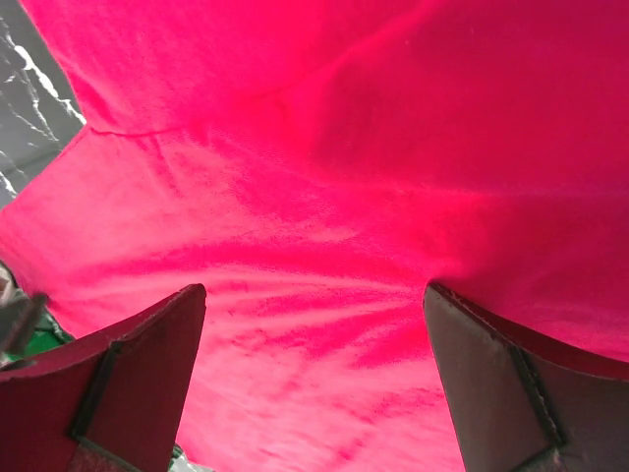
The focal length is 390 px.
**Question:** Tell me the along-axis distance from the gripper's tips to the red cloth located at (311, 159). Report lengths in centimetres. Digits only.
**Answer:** 3.4

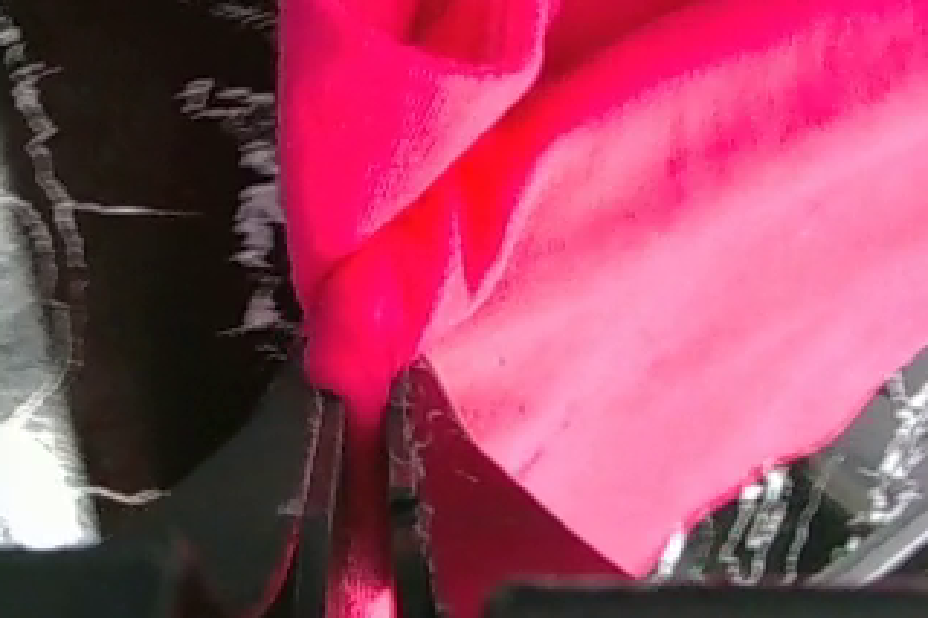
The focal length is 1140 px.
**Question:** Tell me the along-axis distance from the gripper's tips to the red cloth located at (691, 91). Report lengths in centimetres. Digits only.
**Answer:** 3.7

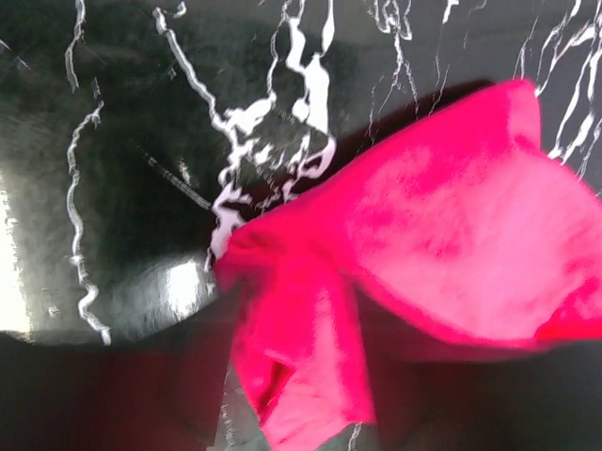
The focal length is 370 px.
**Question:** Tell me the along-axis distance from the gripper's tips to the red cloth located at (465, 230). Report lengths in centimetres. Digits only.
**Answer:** 3.0

